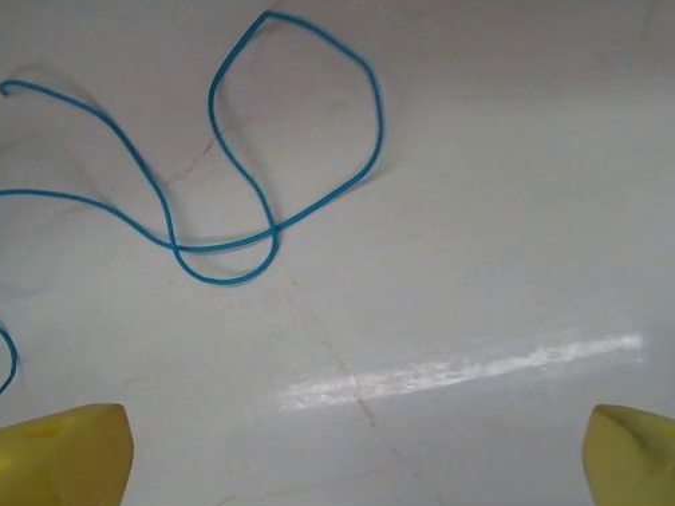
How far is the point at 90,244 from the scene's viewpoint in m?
0.211

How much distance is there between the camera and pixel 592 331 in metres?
0.160

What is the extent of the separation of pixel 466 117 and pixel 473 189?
0.071 ft

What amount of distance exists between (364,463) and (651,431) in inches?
5.35

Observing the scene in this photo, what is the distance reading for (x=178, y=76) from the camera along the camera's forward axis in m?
0.180

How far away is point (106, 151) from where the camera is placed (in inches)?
7.75

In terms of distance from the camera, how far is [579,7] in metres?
0.138

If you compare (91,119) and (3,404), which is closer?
(91,119)

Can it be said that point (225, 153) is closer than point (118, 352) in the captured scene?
Yes

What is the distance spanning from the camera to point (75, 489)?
0.262 ft

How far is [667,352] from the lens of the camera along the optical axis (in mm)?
155

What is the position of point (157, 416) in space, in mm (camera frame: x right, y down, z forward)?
(-76, 69, 224)

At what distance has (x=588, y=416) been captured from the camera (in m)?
0.167

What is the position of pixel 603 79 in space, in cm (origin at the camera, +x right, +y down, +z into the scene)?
(7.3, -4.8, 14.1)

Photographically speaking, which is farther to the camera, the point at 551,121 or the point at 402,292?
the point at 402,292

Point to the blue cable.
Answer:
(233,138)

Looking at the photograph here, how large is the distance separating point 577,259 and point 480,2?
8.0 cm

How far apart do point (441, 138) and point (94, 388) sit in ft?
0.595
